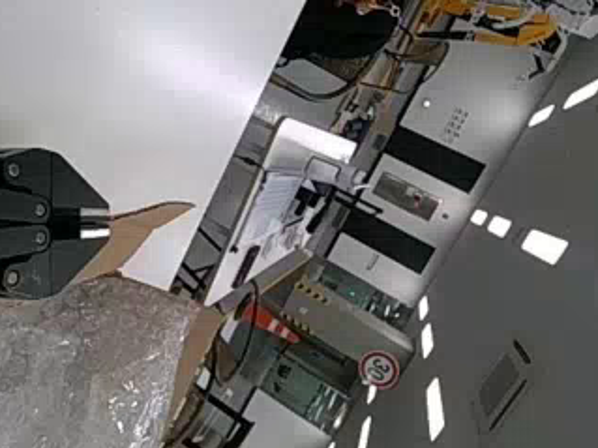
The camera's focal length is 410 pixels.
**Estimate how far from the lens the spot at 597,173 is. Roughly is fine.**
I'd estimate 464 centimeters.

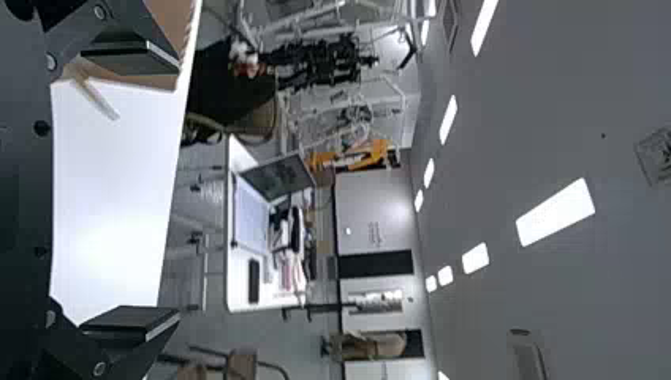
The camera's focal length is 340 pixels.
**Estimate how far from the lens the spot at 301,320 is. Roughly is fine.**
I'd estimate 551 centimeters.

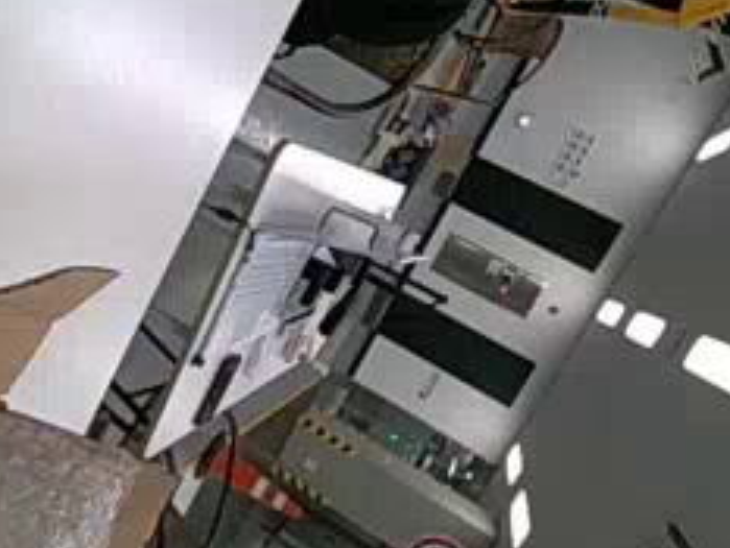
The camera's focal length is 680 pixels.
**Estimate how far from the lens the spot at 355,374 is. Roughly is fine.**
I'd estimate 1122 centimeters.

